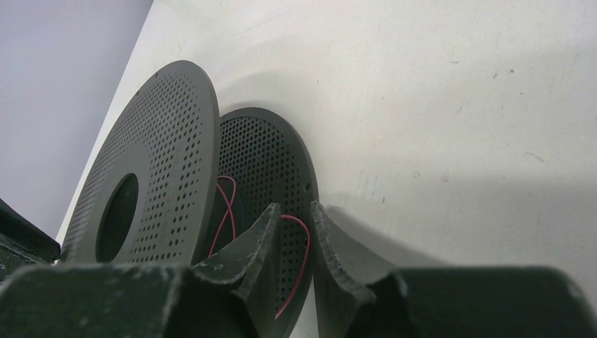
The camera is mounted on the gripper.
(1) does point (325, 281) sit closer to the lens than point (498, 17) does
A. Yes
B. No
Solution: A. Yes
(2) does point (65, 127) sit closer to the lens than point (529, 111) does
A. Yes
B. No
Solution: B. No
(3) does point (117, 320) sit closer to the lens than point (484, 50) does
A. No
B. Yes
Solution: B. Yes
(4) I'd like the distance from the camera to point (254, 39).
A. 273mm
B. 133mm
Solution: A. 273mm
